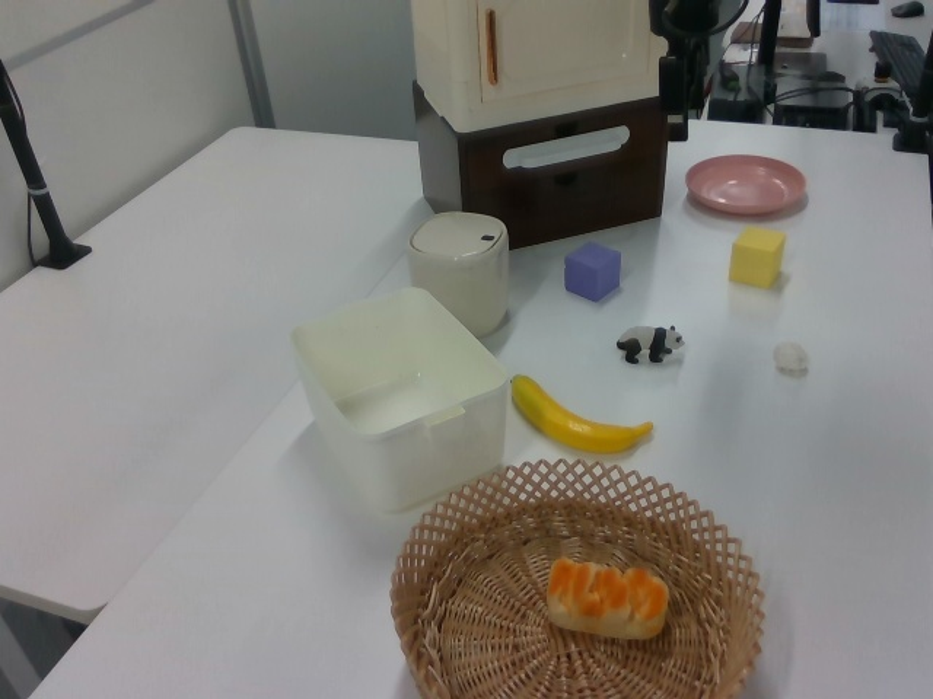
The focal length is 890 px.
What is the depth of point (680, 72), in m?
0.953
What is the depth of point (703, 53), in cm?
101.2
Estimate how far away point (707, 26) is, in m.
0.960
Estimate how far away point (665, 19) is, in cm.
95.9
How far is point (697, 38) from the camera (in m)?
1.009
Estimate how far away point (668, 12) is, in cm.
95.3
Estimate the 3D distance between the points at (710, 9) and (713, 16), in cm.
1.1
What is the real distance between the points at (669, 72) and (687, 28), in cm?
5.0
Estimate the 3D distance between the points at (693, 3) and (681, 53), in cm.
5.3
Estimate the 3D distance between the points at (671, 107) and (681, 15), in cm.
9.5
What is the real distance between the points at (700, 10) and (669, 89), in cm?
8.5
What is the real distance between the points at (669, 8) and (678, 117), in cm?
11.7
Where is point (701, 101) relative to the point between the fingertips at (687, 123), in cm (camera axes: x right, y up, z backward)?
2.3, 3.2, -2.2
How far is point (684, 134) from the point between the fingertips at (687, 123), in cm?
5.1
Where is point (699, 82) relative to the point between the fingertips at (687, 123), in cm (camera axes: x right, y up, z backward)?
1.6, 5.1, -0.9
